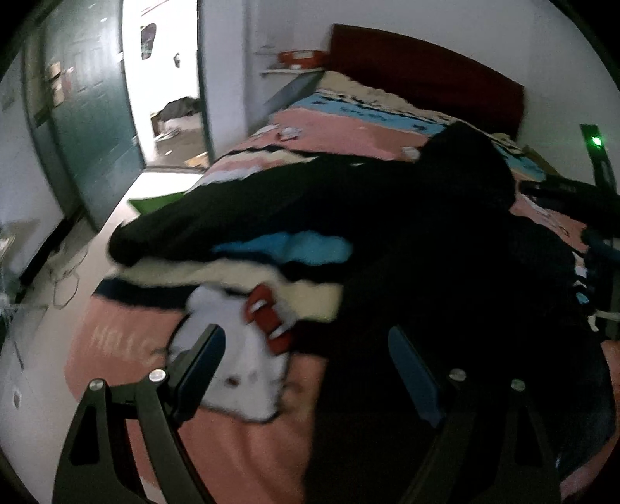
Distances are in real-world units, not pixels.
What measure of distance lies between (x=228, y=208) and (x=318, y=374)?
236mm

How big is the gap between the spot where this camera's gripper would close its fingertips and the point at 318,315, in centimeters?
9.6

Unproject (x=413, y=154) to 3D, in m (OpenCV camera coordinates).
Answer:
(0.320, -0.319, 0.613)

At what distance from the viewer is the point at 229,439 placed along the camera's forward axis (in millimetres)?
153

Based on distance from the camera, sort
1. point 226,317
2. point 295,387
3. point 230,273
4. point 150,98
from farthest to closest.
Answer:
point 150,98
point 230,273
point 226,317
point 295,387

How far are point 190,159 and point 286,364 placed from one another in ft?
6.204

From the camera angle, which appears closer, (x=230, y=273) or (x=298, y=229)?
(x=230, y=273)

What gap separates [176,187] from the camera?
131.6 cm

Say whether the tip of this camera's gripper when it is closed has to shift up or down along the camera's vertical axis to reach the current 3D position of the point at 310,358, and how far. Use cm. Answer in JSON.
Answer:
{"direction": "down", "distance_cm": 5.0}

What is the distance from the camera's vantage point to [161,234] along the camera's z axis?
27.3 cm

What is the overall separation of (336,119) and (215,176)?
22.76 inches

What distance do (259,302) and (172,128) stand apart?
8.962 feet

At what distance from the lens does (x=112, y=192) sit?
1.125m

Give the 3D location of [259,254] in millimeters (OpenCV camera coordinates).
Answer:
(-60, -8, 299)

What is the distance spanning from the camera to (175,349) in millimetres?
192

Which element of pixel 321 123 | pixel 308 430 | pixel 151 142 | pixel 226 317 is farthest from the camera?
pixel 151 142

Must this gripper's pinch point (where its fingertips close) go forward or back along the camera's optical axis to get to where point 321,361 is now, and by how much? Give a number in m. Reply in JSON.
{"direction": "forward", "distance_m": 0.058}

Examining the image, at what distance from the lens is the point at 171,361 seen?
18.5 cm

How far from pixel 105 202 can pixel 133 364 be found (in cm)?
150.0

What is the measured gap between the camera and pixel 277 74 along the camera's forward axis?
103.1 cm

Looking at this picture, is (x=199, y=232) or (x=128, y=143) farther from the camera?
(x=128, y=143)

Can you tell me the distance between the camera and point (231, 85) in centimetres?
93.5

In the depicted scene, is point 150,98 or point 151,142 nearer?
point 151,142

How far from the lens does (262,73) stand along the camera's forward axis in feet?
3.345

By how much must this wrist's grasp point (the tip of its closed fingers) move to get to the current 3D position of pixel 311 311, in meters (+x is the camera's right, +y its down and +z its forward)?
(0.005, 0.015, 0.101)

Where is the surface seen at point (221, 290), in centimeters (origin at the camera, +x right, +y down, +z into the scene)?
(-9.0, 3.0, 23.7)

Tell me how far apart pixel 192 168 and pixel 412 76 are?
1645 mm
